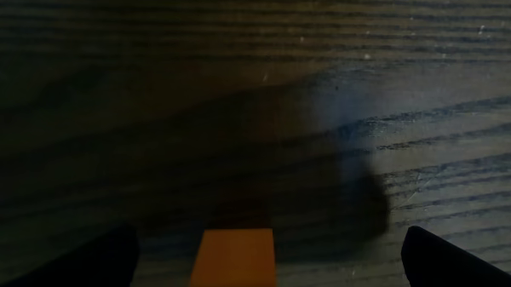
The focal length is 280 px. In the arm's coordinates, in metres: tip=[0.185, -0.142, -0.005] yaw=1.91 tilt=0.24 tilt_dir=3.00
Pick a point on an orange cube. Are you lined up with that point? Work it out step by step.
Orange cube: at (235, 261)
Spot straight below the gripper: (267, 243)
Error right in the picture ≈ -0.011 m
Error up in the picture ≈ 0.000 m
Picture right, in the arm's axes = (cos(yaw), sin(yaw)) = (cos(1.91), sin(1.91)) = (-0.333, 0.943)
Picture up, in the arm's axes = (-sin(yaw), cos(yaw)) = (-0.943, -0.333)
Move = error right × picture right + error up × picture up = -0.011 × (-0.333, 0.943) + 0.000 × (-0.943, -0.333) = (0.004, -0.010) m
Target = tip + move = (0.185, -0.142) + (0.004, -0.010) = (0.189, -0.152) m
Length of the move = √(0.004² + (-0.010)²) = 0.011 m
Lined up (within 0.02 m)? 0.011 < 0.02, so yes
